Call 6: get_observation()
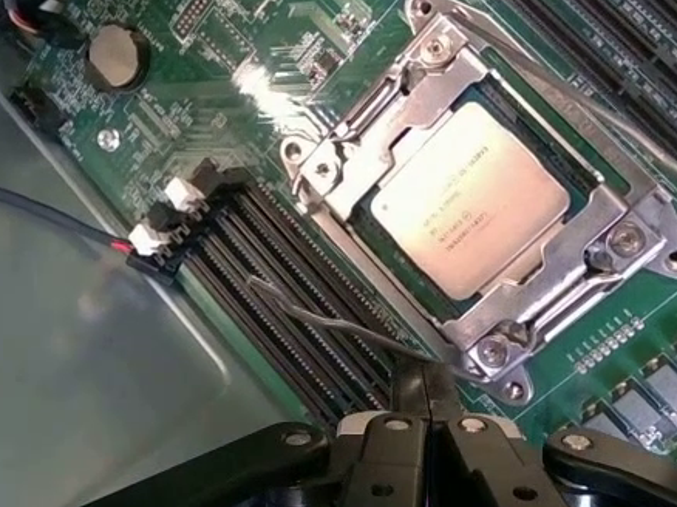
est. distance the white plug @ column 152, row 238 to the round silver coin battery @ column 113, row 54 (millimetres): 63
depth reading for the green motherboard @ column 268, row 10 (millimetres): 180
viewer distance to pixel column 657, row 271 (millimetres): 150
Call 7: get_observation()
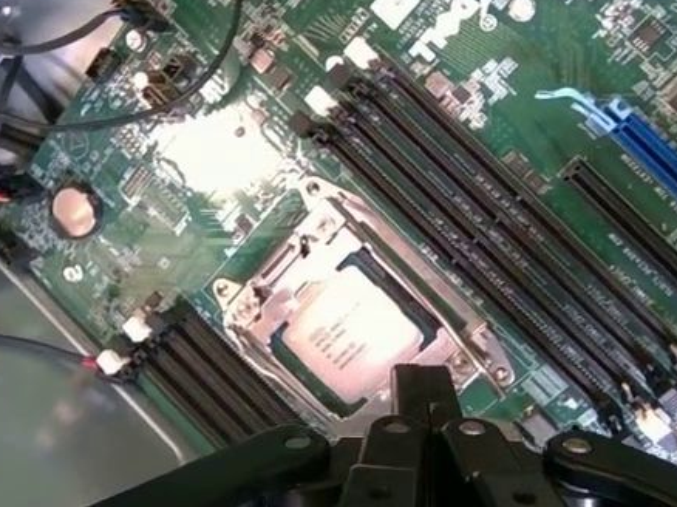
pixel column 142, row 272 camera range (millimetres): 254
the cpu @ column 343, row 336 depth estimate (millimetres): 224
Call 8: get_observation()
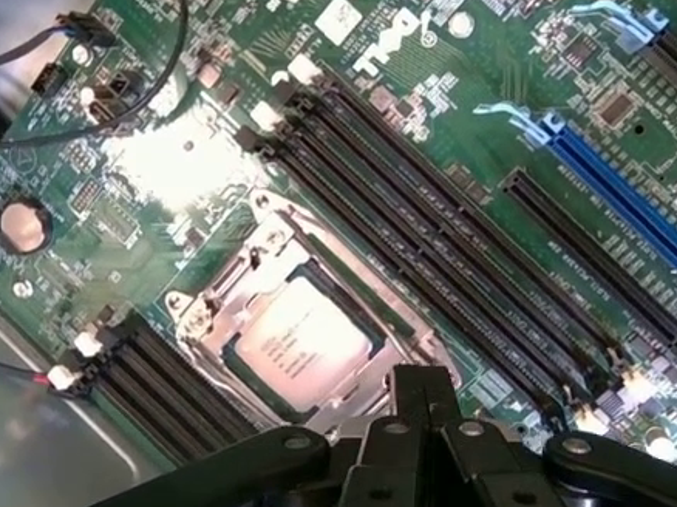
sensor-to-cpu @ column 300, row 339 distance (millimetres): 228
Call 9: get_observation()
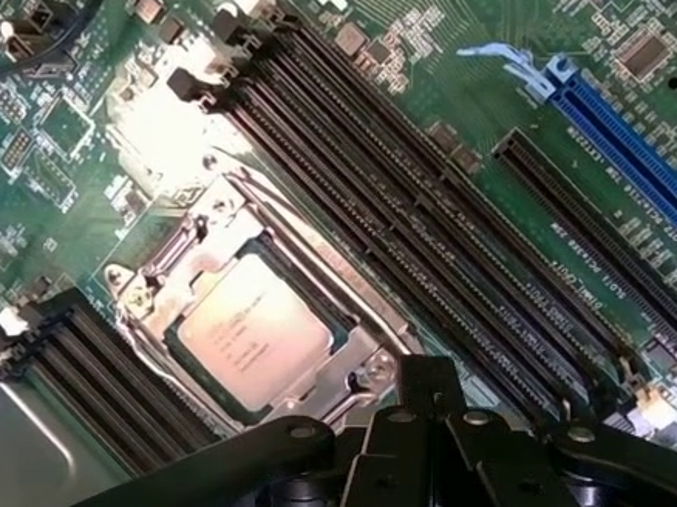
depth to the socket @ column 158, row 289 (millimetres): 203
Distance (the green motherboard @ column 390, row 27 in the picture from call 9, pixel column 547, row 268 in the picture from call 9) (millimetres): 79
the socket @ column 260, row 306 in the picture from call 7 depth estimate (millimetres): 234
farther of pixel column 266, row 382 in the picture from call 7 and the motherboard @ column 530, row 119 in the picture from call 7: pixel column 266, row 382 in the picture from call 7
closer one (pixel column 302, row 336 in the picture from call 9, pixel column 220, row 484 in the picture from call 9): pixel column 220, row 484 in the picture from call 9
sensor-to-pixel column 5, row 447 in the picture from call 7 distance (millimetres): 214
